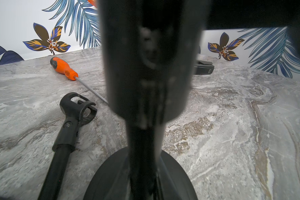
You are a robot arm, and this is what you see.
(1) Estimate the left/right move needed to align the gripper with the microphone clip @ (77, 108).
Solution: left by 3.9 inches
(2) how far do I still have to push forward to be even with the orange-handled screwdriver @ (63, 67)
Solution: 8.7 inches
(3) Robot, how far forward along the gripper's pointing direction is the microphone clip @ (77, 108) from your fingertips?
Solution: 3.1 inches
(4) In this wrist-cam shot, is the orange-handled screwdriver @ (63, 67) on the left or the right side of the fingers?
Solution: left
